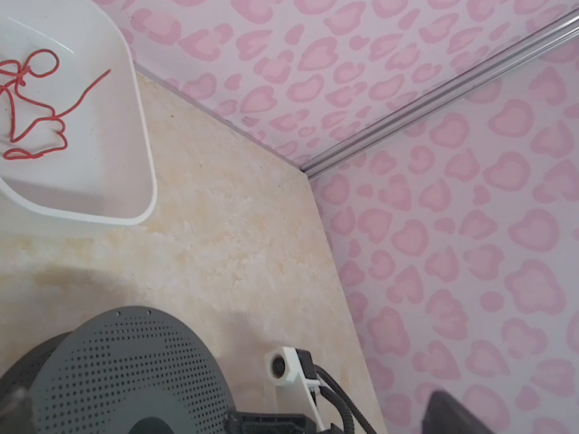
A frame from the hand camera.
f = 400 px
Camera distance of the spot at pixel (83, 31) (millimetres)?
Somewhere near 402 mm.

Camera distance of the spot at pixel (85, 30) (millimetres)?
Somewhere near 402 mm.

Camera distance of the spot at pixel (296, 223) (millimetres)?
Somewhere near 800 mm.

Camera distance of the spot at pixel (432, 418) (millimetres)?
Somewhere near 100 mm.

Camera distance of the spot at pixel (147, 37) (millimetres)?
Somewhere near 532 mm.

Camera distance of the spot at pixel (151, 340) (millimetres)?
Somewhere near 303 mm.

